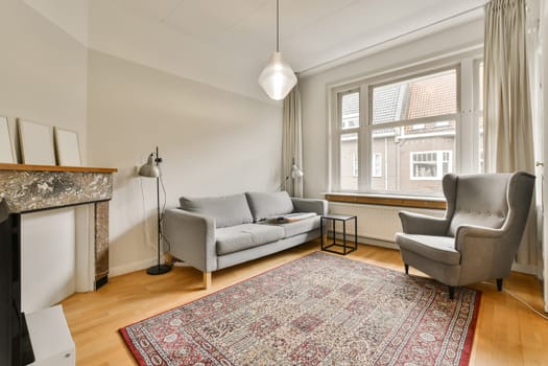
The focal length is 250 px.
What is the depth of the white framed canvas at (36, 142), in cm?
196.3
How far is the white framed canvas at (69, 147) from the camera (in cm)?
222.9
